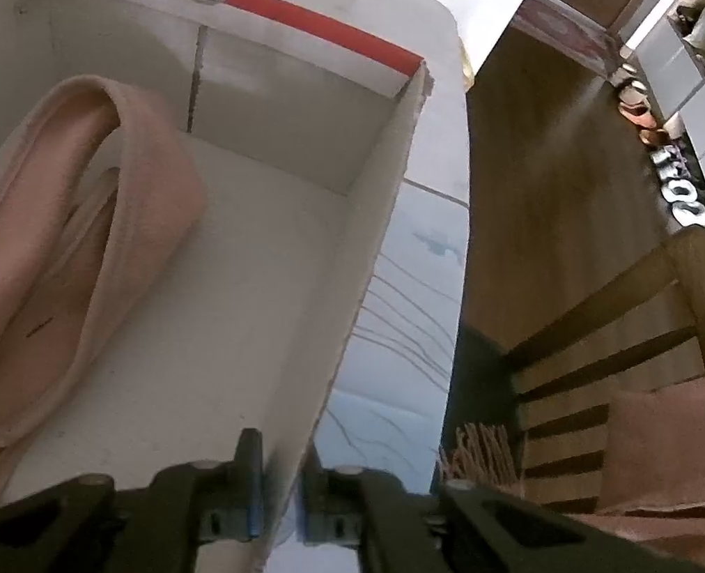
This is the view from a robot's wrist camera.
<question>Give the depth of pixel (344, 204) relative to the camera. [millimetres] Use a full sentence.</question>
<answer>The camera sees pixel (344, 204) at a depth of 295 millimetres.</answer>
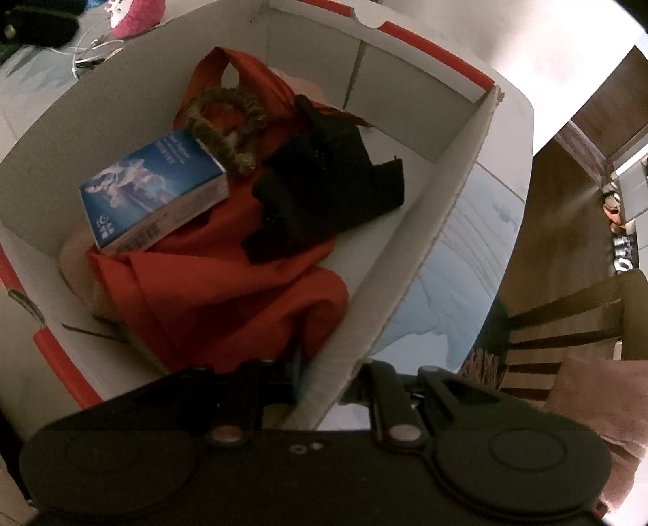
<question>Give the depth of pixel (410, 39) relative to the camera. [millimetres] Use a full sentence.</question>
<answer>The camera sees pixel (410, 39) at a depth of 157 millimetres.</answer>
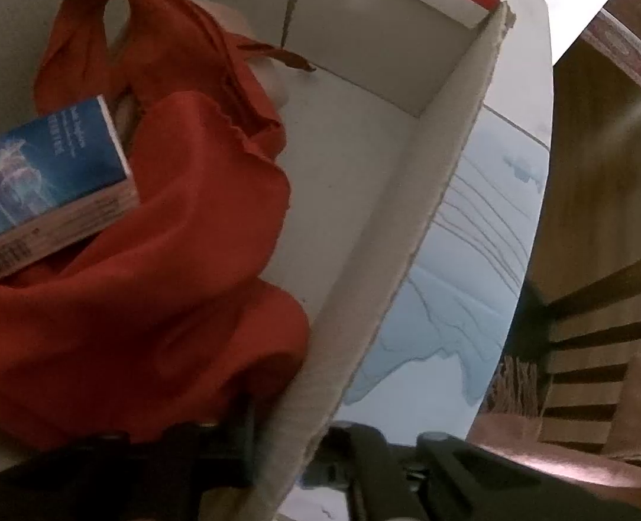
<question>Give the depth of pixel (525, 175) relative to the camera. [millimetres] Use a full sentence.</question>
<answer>The camera sees pixel (525, 175) at a depth of 271 millimetres.</answer>
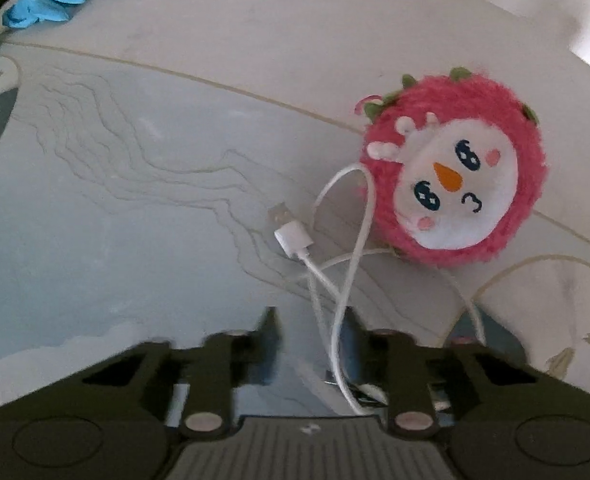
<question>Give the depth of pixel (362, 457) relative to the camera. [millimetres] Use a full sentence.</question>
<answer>The camera sees pixel (362, 457) at a depth of 51 millimetres.</answer>
